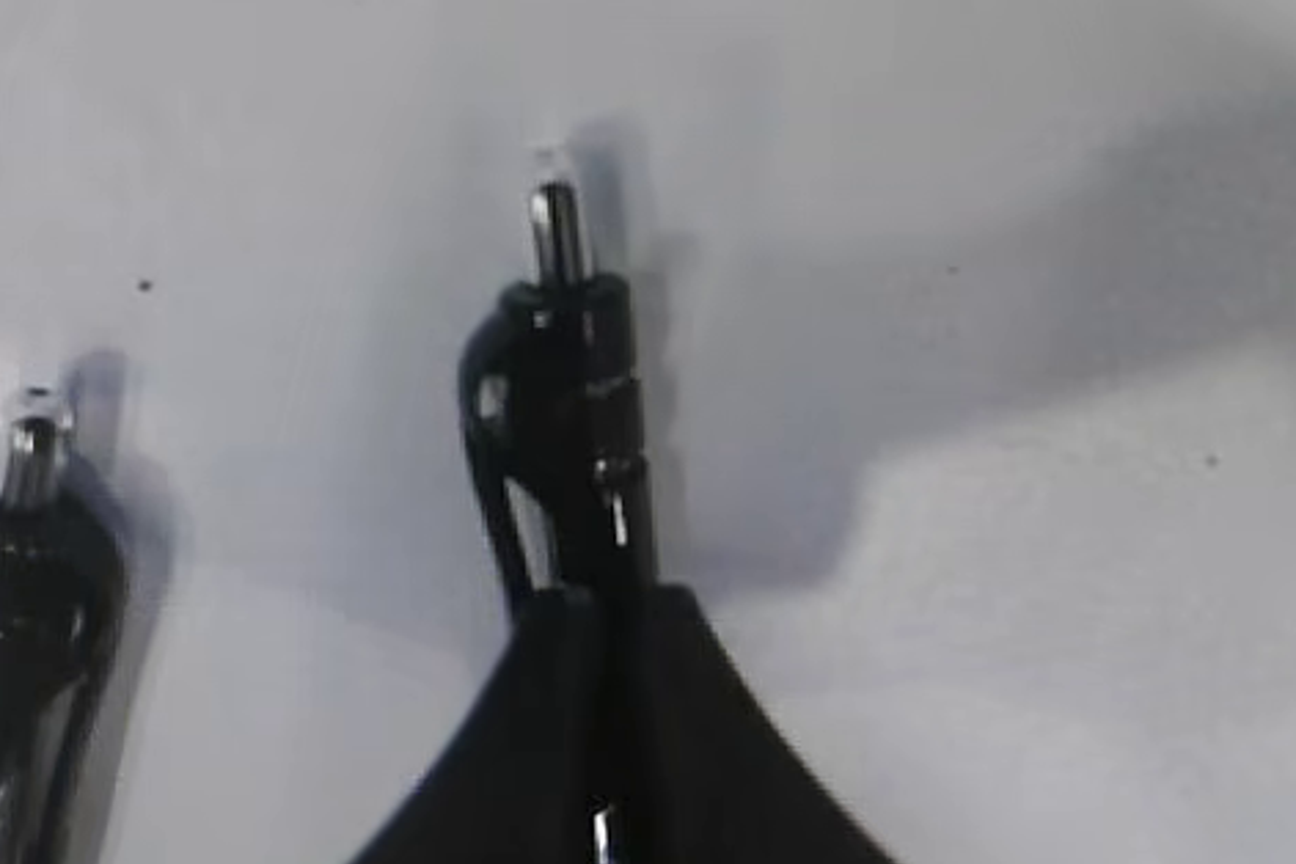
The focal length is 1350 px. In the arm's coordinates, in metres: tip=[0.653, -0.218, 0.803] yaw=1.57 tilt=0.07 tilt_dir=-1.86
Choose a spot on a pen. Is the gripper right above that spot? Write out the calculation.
Pen: pixel (37, 570)
Spot straight below the gripper: (605, 579)
Error right in the picture ≈ -0.051 m
Error up in the picture ≈ 0.003 m
Picture right, in the arm's axes = (cos(yaw), sin(yaw)) = (cos(1.57), sin(1.57)) = (0.001, 1.000)
Picture up, in the arm's axes = (-sin(yaw), cos(yaw)) = (-1.000, 0.001)
Move = error right × picture right + error up × picture up = -0.051 × (0.001, 1.000) + 0.003 × (-1.000, 0.001) = (-0.003, -0.051) m
Target = tip + move = (0.653, -0.218) + (-0.003, -0.051) = (0.650, -0.269) m
Distance to move = √((-0.003)² + (-0.051)²) = 0.051 m
Lined up (within 0.02 m)? 0.051 ≥ 0.02, so no
